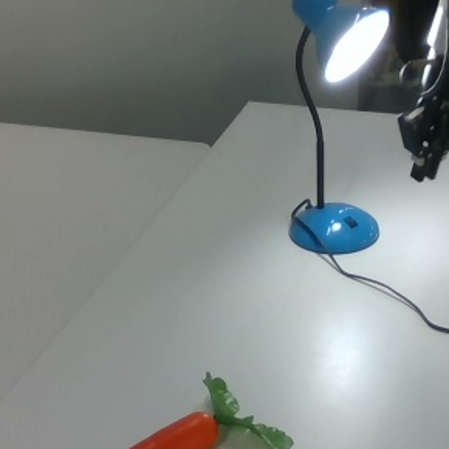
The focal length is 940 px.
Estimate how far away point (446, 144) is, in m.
1.257
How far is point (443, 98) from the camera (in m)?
1.181
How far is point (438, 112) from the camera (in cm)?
120.9
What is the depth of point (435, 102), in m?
1.196
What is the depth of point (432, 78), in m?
1.178
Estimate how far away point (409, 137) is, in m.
1.213
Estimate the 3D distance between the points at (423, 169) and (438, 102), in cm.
9.8
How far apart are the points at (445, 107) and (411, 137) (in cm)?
5.8
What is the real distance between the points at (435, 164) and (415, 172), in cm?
3.2
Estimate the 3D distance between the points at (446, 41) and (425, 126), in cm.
11.9
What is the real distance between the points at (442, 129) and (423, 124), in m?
0.025
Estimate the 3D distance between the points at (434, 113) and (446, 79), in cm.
5.2
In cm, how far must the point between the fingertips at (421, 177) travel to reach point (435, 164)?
2.6
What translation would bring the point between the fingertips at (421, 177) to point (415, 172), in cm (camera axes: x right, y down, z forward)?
-1.3, -0.2, -2.3
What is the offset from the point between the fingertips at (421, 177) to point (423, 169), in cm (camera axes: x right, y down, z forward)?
-0.3, -0.5, -2.7
